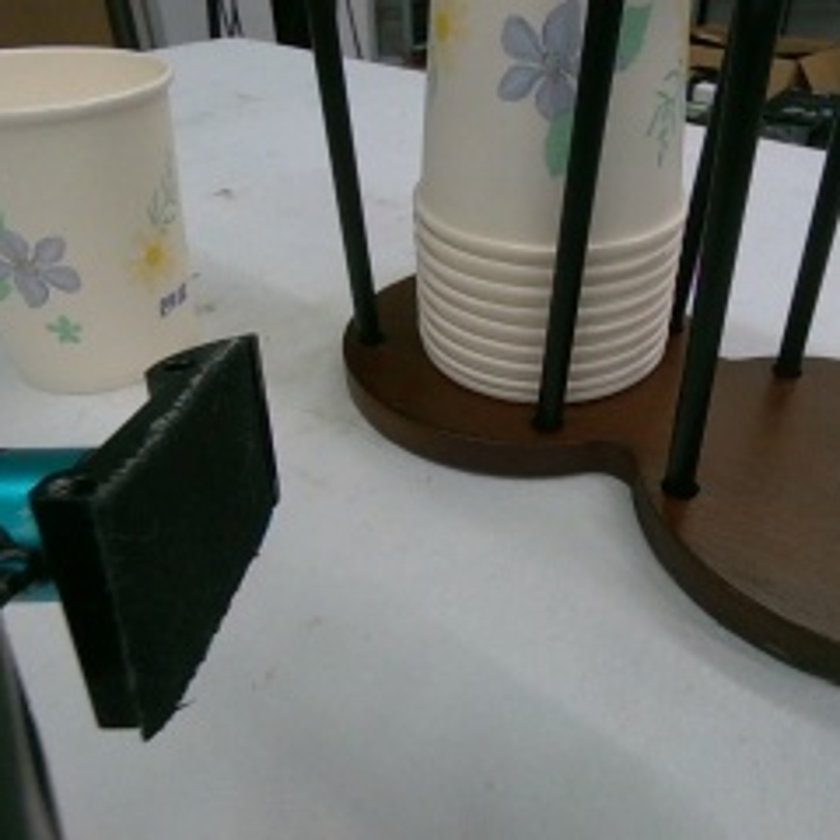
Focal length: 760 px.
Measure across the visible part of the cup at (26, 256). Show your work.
True size ~ 9.8 cm
Opposite edges: (4, 49), (41, 387)
Size in the image = sqrt((41 - 4)**2 + (387 - 49)**2) = 340 px
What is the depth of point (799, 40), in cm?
223.0
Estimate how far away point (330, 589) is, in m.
0.163
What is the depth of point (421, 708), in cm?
14.2
